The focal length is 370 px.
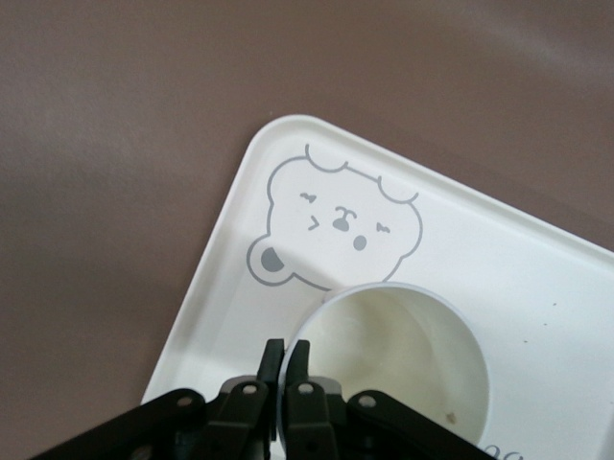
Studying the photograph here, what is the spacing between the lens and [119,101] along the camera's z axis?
0.222m

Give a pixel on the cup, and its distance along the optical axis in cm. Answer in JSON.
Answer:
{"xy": [403, 355], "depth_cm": 19.5}

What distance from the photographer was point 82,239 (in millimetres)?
219

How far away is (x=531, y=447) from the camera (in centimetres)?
24.6

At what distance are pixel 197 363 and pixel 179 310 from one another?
34mm

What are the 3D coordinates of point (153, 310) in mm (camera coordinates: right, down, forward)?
(-94, 46, 223)

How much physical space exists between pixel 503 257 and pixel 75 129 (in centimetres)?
27.9

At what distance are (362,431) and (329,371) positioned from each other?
0.113 meters

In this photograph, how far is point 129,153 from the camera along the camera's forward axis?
8.75 inches

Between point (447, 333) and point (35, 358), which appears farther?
point (35, 358)

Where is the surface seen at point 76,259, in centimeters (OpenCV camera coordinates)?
(-13.9, 1.5, 21.9)

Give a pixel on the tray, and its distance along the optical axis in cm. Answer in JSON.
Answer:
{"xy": [538, 278], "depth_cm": 24.7}

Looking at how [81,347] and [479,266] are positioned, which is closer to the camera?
[81,347]

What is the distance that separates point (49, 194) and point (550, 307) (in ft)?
1.066

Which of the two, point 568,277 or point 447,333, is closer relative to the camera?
point 447,333

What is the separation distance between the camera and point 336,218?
0.232m

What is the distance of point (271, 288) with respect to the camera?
22.8 cm

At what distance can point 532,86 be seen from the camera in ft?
0.819

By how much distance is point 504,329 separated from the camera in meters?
0.244
